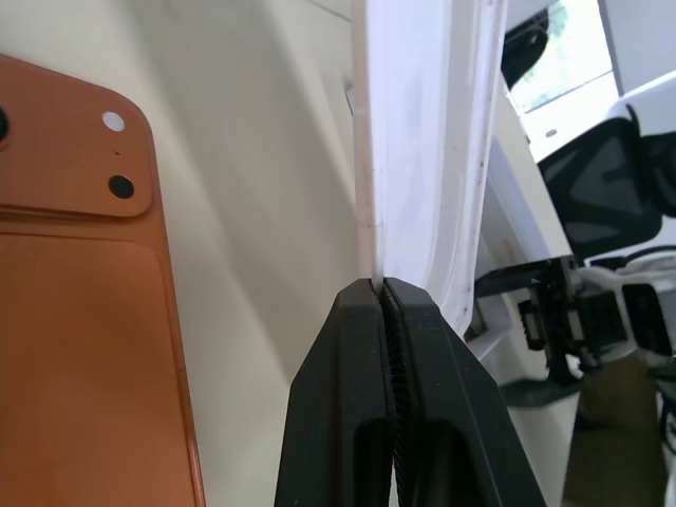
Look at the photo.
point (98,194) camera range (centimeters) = 11.3
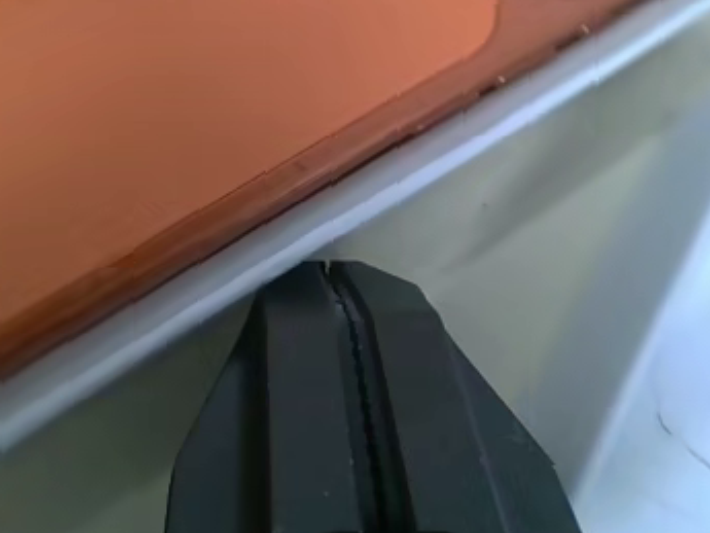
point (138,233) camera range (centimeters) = 7.7
